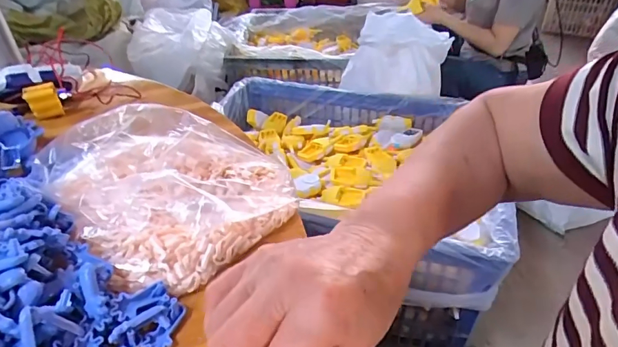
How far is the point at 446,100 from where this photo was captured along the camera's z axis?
4.192 ft

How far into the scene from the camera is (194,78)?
1.57m

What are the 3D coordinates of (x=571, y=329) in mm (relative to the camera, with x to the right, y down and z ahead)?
(139, 83, 223)

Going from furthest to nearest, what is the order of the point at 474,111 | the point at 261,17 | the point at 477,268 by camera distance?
the point at 261,17 > the point at 477,268 > the point at 474,111

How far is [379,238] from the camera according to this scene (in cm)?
23.1

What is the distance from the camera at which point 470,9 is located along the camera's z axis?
4.933 ft

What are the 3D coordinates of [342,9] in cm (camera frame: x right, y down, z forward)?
(16.4, -80.4, 206.1)

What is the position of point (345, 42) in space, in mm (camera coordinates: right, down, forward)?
(192, -698, 2229)

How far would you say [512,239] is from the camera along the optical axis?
0.81m

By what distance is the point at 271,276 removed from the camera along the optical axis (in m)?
0.19

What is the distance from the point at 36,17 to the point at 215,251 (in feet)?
4.33

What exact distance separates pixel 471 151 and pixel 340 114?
1121 millimetres

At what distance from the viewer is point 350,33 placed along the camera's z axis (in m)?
2.22

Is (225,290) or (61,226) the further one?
(61,226)

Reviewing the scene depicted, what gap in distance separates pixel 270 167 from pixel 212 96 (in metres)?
1.41

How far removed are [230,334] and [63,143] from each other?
11.99 inches

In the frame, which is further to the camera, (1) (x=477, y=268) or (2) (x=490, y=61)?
(2) (x=490, y=61)

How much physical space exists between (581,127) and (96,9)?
143.5 centimetres

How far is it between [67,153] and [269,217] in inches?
7.73

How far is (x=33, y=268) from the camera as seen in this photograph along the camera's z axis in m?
0.29

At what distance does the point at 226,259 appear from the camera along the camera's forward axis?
349mm

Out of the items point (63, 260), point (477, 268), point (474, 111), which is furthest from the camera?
point (477, 268)
